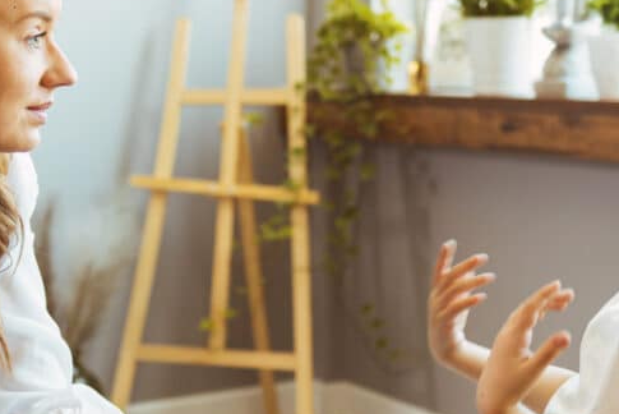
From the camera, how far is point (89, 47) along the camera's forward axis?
3.27 meters

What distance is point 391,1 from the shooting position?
354 cm

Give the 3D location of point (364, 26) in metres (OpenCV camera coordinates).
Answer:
(0.14, -0.46, 3.31)

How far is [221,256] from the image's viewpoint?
130 inches

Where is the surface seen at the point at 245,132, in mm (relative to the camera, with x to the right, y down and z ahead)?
(-174, -203, 3515)

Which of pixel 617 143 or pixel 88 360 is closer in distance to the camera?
pixel 617 143

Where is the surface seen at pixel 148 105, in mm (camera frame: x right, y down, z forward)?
(-422, -266, 3383)

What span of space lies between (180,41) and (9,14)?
1.76 m

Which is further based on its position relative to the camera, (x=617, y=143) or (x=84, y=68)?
(x=84, y=68)

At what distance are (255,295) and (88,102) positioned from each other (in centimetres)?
67

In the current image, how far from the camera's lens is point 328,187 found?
144 inches

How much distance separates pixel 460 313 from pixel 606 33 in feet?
5.04

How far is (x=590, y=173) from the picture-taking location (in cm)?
284

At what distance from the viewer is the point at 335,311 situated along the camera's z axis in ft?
12.2

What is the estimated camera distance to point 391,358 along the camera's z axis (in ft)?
11.6

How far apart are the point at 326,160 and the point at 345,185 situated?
0.09m

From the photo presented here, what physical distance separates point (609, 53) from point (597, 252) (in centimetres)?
43

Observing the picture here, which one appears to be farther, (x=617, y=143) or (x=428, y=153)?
(x=428, y=153)

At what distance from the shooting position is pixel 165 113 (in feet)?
10.6

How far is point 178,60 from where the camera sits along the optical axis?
3247mm

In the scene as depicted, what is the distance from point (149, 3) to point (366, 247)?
0.89m
